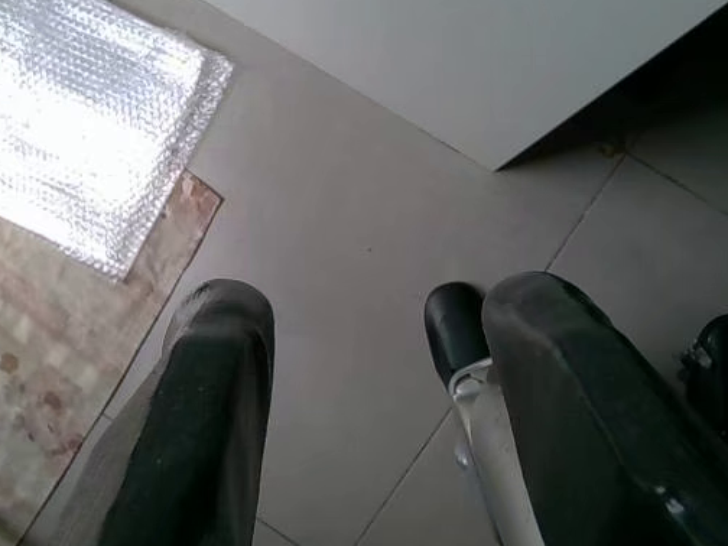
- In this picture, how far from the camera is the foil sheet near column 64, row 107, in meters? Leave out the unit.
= 0.682
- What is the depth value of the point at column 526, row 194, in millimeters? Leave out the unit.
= 649
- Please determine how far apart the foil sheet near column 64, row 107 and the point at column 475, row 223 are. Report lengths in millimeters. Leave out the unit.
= 500
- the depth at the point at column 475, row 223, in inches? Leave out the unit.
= 25.9
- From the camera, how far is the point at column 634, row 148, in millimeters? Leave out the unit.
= 635
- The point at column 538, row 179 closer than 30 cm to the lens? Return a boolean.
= False
